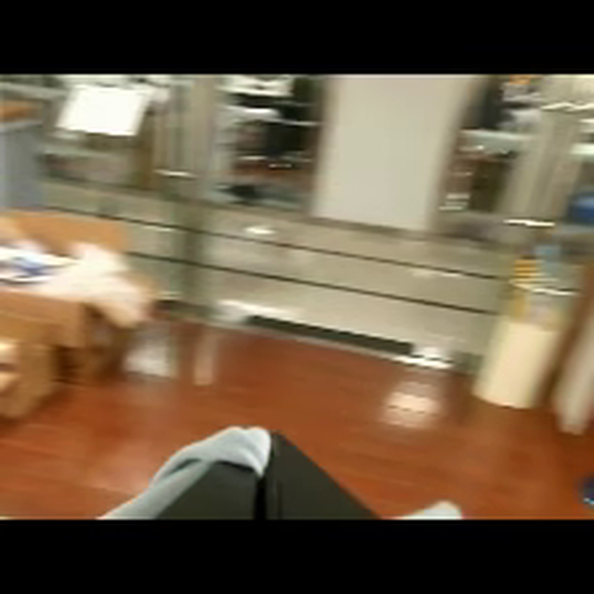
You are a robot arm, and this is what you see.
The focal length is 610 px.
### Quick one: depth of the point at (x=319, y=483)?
152 millimeters

